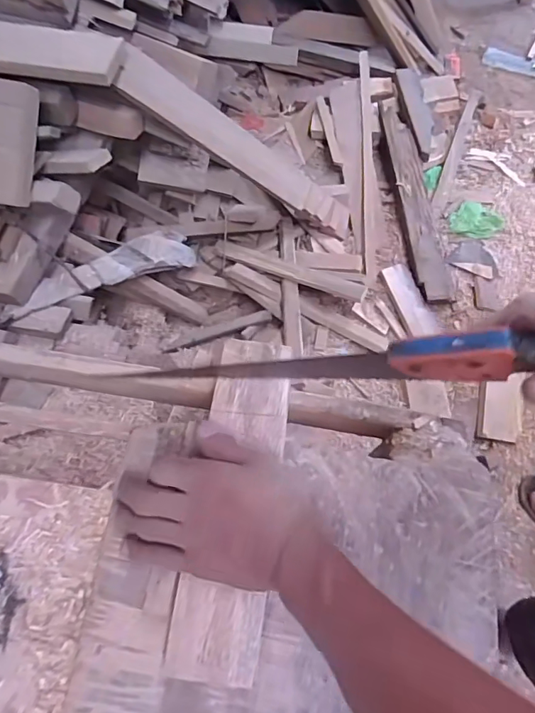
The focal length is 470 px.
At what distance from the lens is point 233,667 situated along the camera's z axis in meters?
0.424

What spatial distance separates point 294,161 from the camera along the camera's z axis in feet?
4.367

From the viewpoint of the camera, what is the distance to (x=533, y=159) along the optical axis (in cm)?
139.0

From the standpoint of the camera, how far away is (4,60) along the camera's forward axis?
2.535 feet

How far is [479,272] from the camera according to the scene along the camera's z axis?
1.205m

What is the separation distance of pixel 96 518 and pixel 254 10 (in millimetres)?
1554

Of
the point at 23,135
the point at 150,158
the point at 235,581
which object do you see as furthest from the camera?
the point at 150,158

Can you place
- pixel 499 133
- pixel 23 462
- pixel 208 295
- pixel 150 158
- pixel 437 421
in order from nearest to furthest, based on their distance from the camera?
pixel 437 421 < pixel 23 462 < pixel 150 158 < pixel 208 295 < pixel 499 133

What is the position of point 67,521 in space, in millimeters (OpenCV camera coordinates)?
(-188, 150, 516)

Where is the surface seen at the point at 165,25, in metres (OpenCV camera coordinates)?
(-0.200, -0.652, 0.863)

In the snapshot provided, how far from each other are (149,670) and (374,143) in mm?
1297

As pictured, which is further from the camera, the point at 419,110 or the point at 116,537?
the point at 419,110

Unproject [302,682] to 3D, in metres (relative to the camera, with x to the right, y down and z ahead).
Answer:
(0.034, 0.259, 0.436)

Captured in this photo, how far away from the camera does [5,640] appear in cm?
48.0

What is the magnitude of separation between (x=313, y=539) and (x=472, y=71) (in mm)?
1816

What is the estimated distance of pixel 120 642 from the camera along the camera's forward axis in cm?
45.9

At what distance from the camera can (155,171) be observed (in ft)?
3.526

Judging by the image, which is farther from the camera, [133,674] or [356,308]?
[356,308]

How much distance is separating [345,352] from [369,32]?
111.7 cm

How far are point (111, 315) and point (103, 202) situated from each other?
0.271 meters

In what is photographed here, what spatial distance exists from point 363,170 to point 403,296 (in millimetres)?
393

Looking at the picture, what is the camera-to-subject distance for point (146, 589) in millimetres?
460

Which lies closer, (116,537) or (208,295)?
(116,537)
